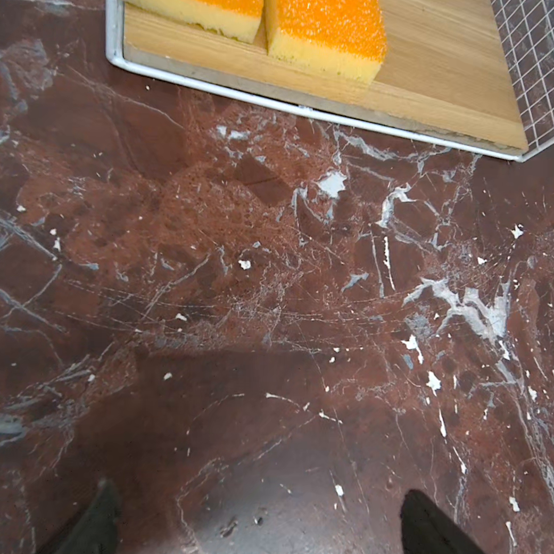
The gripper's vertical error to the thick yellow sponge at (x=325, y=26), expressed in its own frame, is 129mm up.
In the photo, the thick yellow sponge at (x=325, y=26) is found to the right of the gripper.
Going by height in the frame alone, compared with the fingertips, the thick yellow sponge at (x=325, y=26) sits higher.
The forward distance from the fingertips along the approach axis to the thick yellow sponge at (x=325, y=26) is 182mm.
